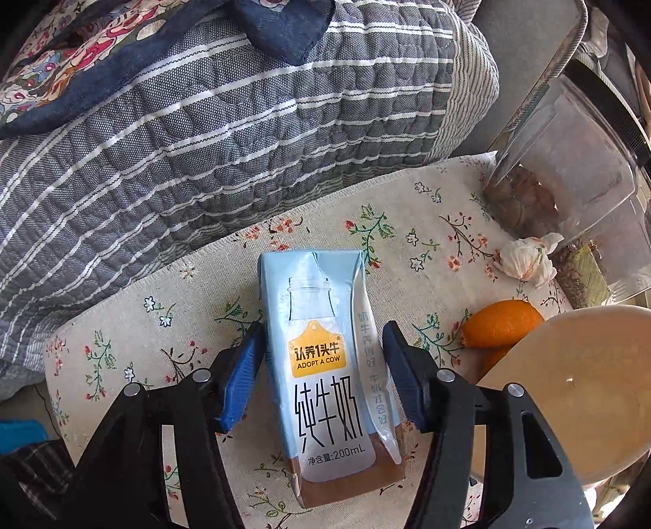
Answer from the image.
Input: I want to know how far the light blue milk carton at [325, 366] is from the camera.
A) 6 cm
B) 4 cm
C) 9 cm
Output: C)
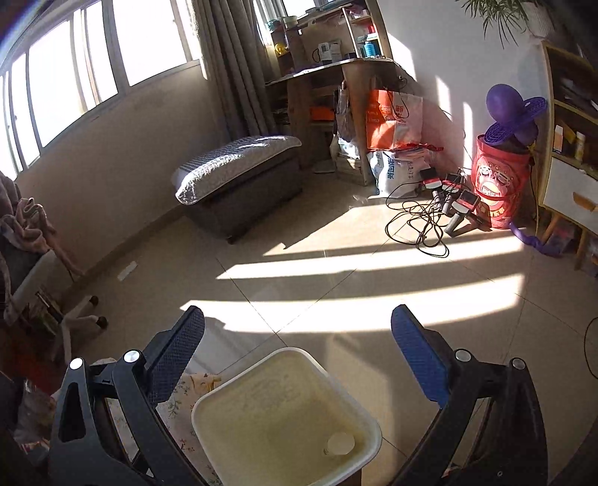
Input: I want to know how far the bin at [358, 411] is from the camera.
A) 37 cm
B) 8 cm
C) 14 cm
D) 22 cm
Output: D)
